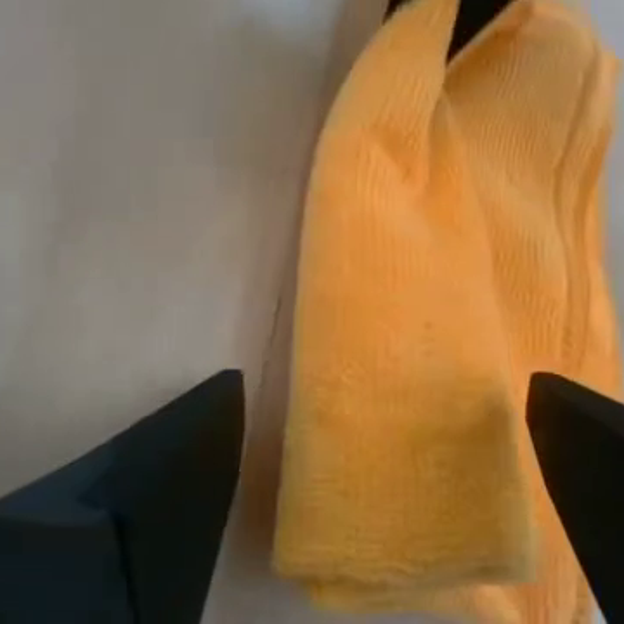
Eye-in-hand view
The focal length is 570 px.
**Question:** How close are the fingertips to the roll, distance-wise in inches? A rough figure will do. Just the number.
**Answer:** 1

